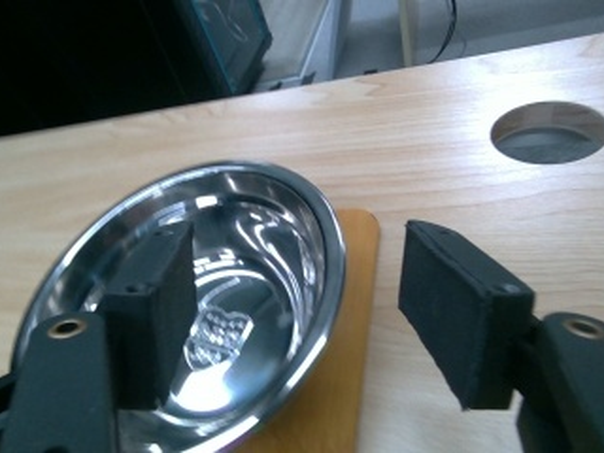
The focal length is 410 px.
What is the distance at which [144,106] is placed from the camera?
1204 mm

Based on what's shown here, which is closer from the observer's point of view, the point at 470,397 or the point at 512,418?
the point at 470,397

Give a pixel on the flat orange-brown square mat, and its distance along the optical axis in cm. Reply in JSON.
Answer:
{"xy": [352, 312], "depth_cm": 17.6}

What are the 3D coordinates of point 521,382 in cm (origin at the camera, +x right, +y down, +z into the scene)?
(3.8, 2.7, 7.5)

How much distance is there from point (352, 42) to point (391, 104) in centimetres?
155.3

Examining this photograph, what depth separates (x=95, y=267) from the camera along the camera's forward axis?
18.8cm

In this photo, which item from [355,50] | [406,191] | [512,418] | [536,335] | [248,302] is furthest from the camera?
[355,50]

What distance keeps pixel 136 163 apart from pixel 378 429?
0.26 metres

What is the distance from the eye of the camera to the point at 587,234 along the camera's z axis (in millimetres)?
175

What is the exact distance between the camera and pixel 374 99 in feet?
0.91

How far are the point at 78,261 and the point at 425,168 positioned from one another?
0.591 ft

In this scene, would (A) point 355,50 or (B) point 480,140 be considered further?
(A) point 355,50

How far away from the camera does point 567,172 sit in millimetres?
198

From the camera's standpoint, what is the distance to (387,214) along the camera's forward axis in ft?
0.69

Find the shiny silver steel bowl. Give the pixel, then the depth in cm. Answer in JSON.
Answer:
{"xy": [244, 227], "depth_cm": 19.6}

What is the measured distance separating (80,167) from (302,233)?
262mm

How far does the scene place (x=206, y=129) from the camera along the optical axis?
31.8 centimetres

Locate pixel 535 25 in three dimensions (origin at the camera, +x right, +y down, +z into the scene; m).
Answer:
(0.715, -0.622, 1.328)

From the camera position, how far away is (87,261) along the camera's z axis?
0.18 m
